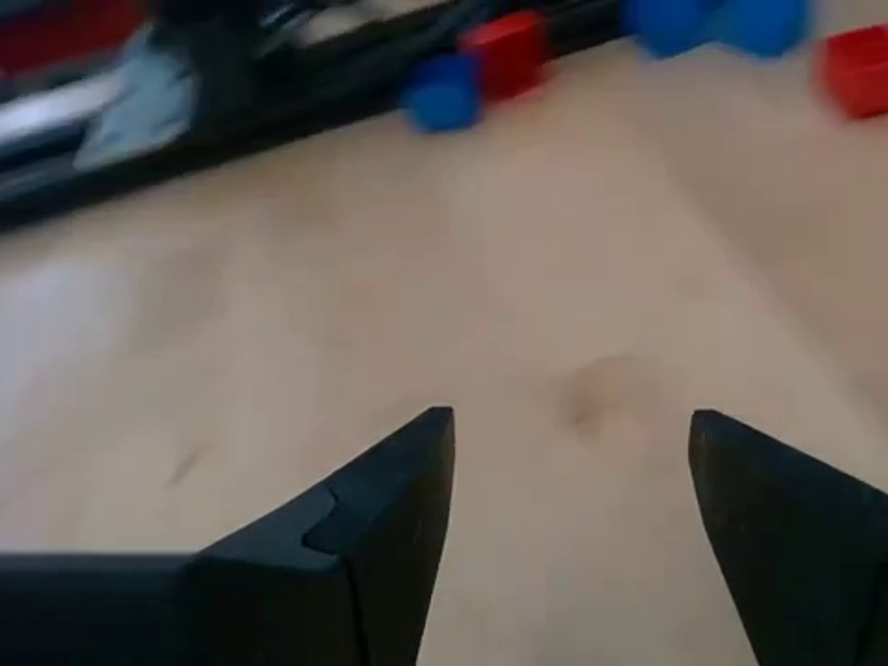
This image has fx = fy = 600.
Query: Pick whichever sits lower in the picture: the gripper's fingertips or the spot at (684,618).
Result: In the picture, the spot at (684,618) appears lower than the gripper's fingertips.
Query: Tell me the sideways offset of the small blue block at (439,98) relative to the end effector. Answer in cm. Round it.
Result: Just about 5 cm left.
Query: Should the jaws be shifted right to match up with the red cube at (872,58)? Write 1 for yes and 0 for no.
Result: 1
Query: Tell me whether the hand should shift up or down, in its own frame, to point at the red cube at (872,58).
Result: Move up.
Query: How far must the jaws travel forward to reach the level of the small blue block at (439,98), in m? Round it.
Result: Estimated 0.21 m.
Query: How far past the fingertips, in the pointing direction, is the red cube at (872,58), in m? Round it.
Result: Roughly 0.16 m.
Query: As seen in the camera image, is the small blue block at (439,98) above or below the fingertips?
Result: In the camera image, the small blue block at (439,98) is above the fingertips.
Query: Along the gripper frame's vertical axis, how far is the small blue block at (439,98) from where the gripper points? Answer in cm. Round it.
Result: It's 7 cm up in the gripper's frame.
